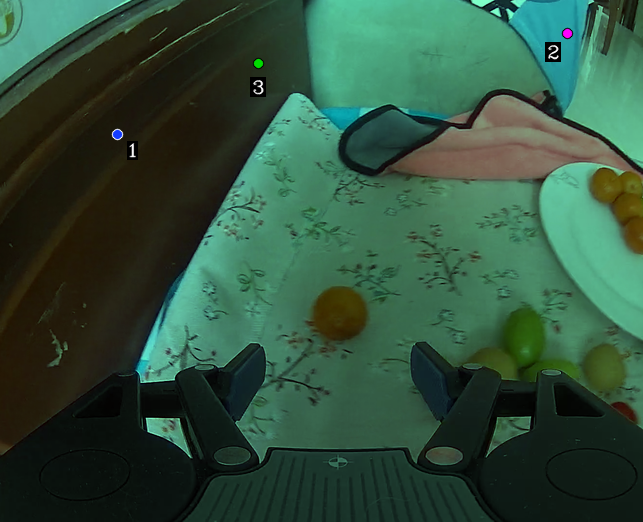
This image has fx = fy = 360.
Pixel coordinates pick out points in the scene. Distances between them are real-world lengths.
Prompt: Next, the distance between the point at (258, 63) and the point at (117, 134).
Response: 16 cm.

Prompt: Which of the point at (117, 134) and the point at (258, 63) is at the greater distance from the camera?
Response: The point at (258, 63).

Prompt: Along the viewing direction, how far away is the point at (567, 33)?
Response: 26 cm.

